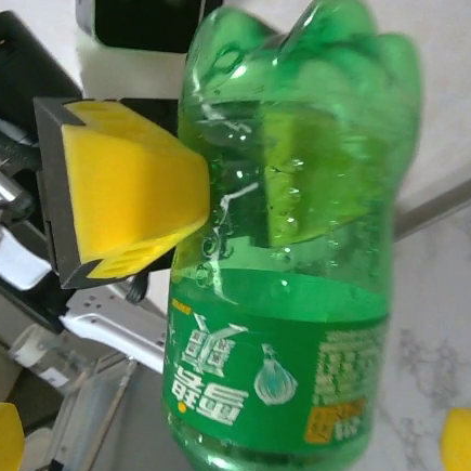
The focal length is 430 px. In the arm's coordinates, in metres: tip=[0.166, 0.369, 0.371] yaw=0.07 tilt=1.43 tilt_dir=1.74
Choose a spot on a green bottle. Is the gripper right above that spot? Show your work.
Green bottle: pixel (285, 325)
Going straight down, the gripper lands at: (244, 439)
Error right in the picture ≈ 0.020 m
Error up in the picture ≈ 0.012 m
Picture right, in the arm's axes = (cos(yaw), sin(yaw)) = (cos(0.07), sin(0.07)) = (0.998, 0.070)
Picture up, in the arm's axes = (-sin(yaw), cos(yaw)) = (-0.070, 0.998)
Move = error right × picture right + error up × picture up = 0.020 × (0.998, 0.070) + 0.012 × (-0.070, 0.998) = (0.019, 0.013) m
Goal = tip + move = (0.166, 0.369) + (0.019, 0.013) = (0.185, 0.382) m
Length of the move = √(0.019² + 0.013²) = 0.023 m
Lined up (within 0.02 m)? 0.023 ≥ 0.02, so no
